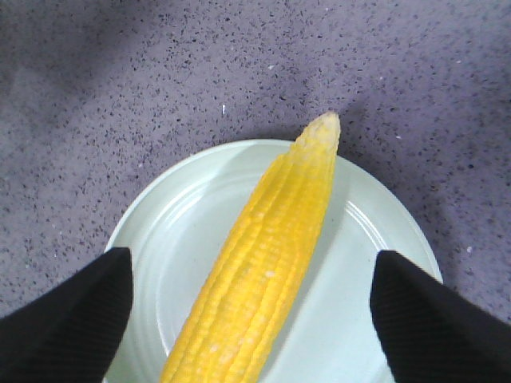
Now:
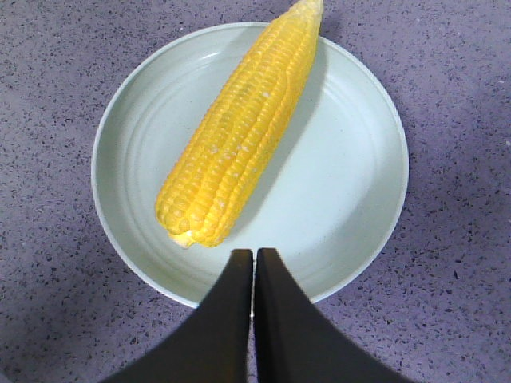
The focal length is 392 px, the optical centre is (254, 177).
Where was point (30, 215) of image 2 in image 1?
hidden
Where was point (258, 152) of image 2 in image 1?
[265, 337]
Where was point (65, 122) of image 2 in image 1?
[71, 250]
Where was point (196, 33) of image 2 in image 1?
[192, 157]
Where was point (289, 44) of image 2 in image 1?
[295, 202]
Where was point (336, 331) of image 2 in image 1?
on the gripper
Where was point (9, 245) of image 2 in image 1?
out of view
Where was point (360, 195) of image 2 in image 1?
hidden
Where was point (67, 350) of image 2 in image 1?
out of view
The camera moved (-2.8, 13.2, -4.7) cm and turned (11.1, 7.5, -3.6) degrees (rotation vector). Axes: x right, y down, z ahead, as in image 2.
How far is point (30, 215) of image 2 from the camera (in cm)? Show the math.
Match in image 1: hidden, so can't triangulate
Depth by eye ≈ 26.6 cm
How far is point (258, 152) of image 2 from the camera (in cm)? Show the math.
Match in image 1: (265, 337)
Lens distortion: small
Corrected for the turn = (265, 337) rotated by (-11.1, -7.5, 3.6) degrees = (198, 435)
Disparity in y = 435 - 152 = 283 px
Pixels from centre = 435 - 177 = 258 px
Depth = (focal length * move down - pixels from centre * move ahead) / disparity = (392 * 13.2 - 258 * (-4.7)) / 283 = (5174.4 - (-1212.6)) / 283 = 6387 / 283 = 22.6 cm
